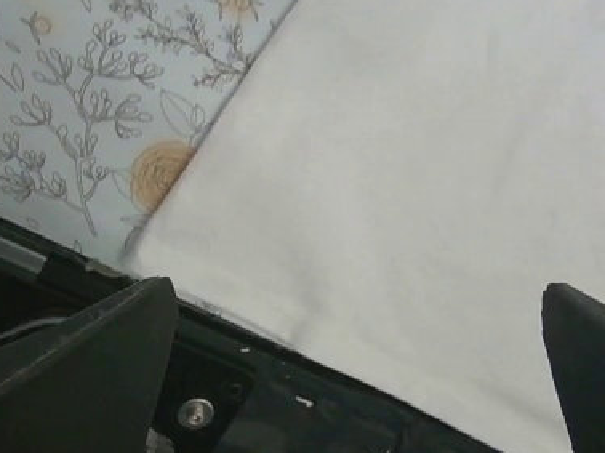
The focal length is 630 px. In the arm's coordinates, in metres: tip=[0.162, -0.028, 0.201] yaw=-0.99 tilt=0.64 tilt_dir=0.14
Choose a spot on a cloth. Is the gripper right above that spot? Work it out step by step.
Cloth: at (583, 63)
Going straight down, the gripper lands at: (250, 149)
Gap right in the image ≈ 0.186 m
Gap up in the image ≈ 0.041 m
Image right, in the arm's axes = (cos(yaw), sin(yaw)) = (cos(-0.99), sin(-0.99)) = (0.549, -0.836)
Image up, in the arm's axes = (-sin(yaw), cos(yaw)) = (0.836, 0.549)
Move = gap right × image right + gap up × image up = 0.186 × (0.549, -0.836) + 0.041 × (0.836, 0.549) = (0.136, -0.133) m
Target = tip + move = (0.162, -0.028) + (0.136, -0.133) = (0.298, -0.161) m
Length of the move = √(0.136² + (-0.133)²) = 0.190 m
Lined up (within 0.02 m)? 0.190 ≥ 0.02, so no
